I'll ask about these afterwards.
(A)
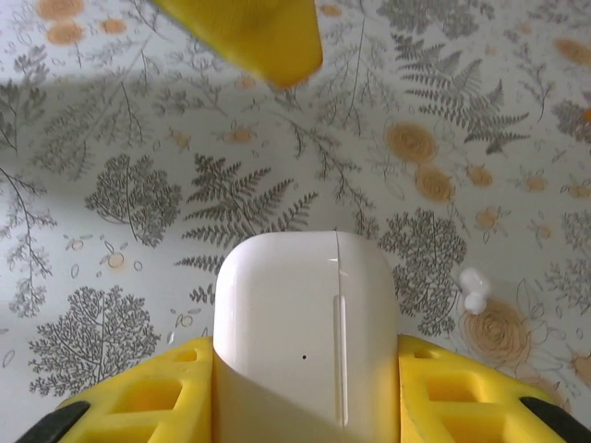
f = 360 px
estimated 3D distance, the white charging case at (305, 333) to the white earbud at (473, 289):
17.3 cm
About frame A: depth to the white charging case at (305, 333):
7.6 cm
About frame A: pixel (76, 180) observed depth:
23.6 cm
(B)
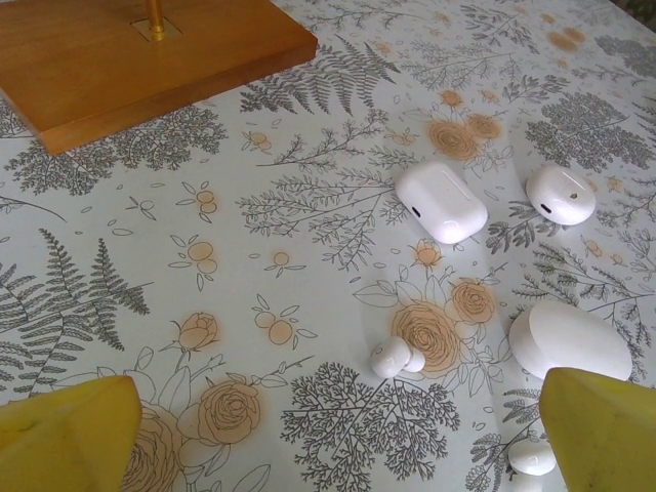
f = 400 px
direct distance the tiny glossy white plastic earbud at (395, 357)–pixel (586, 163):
27.4 cm
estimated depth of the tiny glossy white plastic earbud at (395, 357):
19.1 cm
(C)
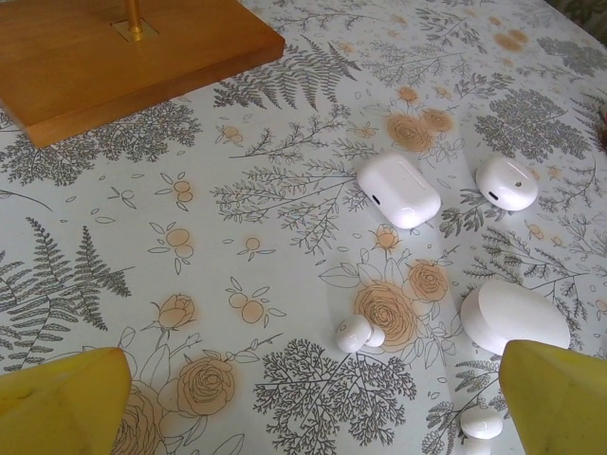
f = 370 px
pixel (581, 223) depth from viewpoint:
31.2 cm
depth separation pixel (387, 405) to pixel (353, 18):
22.2 cm
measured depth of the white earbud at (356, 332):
19.4 cm
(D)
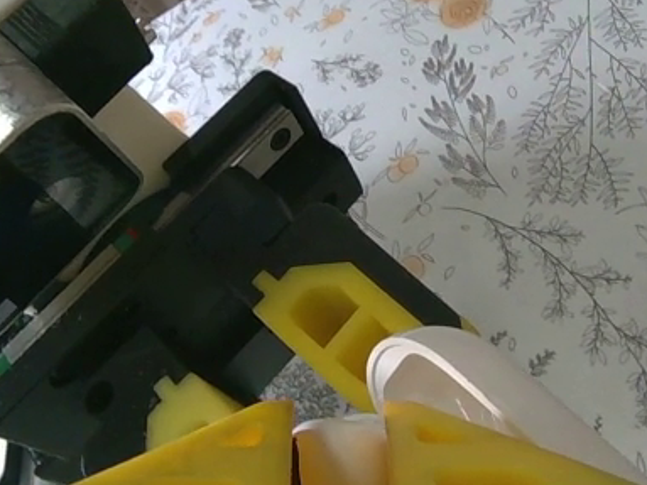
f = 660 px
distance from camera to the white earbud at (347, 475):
8.8 cm
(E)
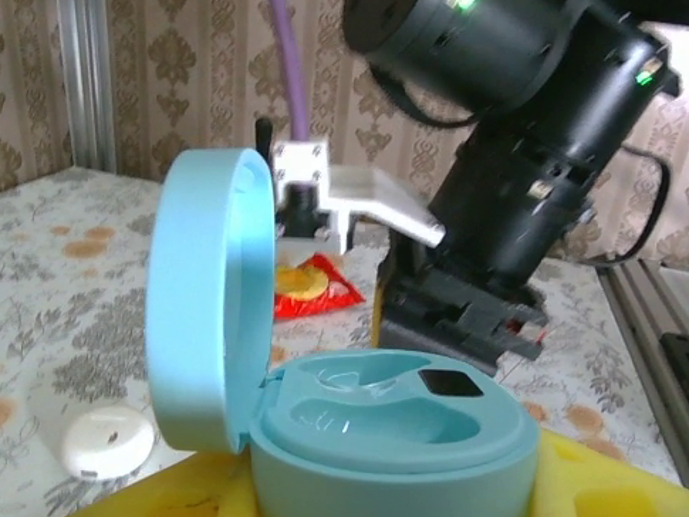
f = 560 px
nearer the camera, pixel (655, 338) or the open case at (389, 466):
The open case at (389, 466)
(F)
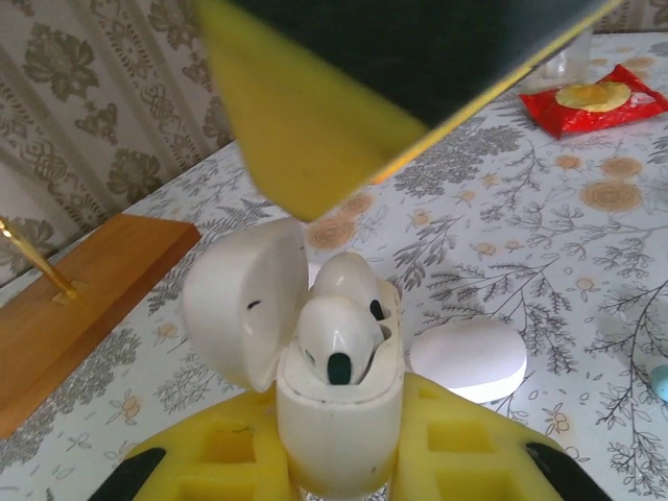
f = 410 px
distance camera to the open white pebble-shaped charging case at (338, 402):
5.6 cm
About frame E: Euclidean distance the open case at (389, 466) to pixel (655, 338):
54.4 cm
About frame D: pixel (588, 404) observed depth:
23.6 cm
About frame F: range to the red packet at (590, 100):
37.2 cm
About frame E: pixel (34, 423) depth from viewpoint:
34.9 cm
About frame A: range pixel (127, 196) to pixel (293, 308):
19.4 cm
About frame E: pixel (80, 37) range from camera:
74.7 cm
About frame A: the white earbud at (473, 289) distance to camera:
21.4 cm
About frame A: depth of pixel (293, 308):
7.8 cm
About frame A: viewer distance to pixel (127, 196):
23.4 cm
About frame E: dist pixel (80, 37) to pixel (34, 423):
57.8 cm
